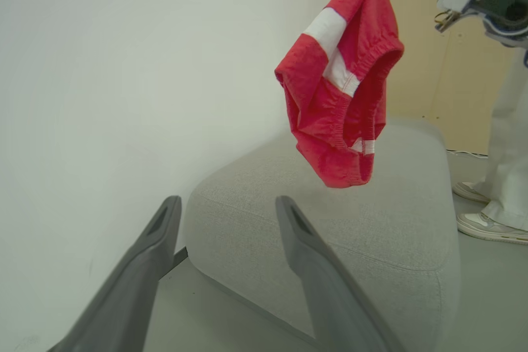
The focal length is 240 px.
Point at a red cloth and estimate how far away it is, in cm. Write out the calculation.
Location: (332, 71)
Endpoints: (275, 72), (385, 100)
Span in the image = sqrt((385 - 275)**2 + (100 - 72)**2) = 114 px
Physical span ~ 14.1 cm
Distance from the camera = focal length * physical span / span in the image = 240 * 14.1 / 114 = 29.7 cm
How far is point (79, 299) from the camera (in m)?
0.551
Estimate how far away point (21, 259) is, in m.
0.439
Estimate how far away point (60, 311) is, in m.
0.520
